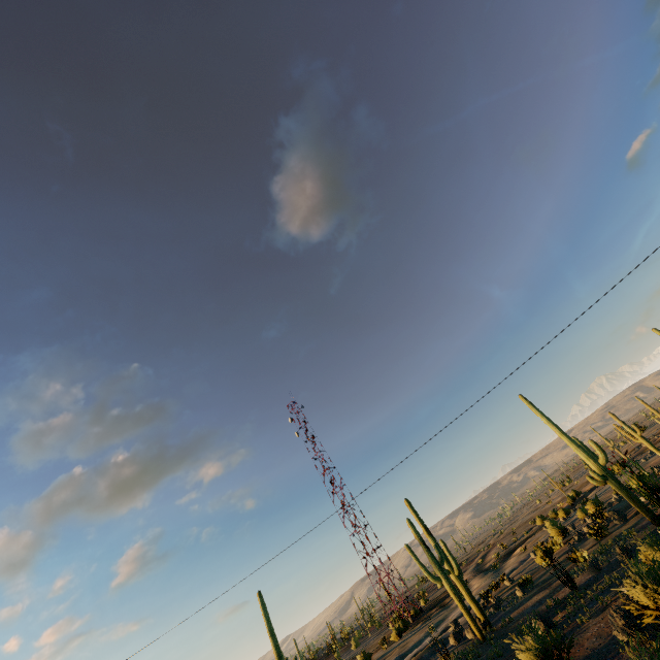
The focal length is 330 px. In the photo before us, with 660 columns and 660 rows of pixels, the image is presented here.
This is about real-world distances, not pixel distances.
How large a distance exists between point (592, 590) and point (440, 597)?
6968 cm

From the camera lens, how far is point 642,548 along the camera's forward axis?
14.6m

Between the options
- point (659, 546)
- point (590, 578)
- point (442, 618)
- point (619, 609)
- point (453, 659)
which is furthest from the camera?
point (442, 618)

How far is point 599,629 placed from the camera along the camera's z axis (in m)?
13.9

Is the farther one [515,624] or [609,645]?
[515,624]

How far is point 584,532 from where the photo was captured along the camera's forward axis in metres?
33.8

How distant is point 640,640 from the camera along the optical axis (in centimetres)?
1099

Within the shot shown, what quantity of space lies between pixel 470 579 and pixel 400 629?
73.0 ft

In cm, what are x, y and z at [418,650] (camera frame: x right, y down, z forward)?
(937, 3402, 3506)

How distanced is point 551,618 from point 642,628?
9.62m

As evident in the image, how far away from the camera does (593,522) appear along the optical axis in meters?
33.3

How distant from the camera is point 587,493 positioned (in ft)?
241

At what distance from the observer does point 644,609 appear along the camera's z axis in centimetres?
1134

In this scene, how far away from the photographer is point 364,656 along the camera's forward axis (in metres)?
50.8

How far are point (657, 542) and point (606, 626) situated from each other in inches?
167

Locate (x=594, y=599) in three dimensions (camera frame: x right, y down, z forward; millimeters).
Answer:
(13714, 13982, 17109)

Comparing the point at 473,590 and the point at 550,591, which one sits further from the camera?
the point at 473,590

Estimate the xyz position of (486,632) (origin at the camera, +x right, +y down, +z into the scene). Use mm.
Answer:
(10852, 21024, 22922)

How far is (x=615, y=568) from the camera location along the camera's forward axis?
19.2 meters

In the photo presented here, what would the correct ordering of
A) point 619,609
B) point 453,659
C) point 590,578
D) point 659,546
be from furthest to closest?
point 453,659 → point 590,578 → point 659,546 → point 619,609

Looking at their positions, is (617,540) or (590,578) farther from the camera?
(617,540)

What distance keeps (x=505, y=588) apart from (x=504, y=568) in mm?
23816

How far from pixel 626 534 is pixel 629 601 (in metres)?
15.5
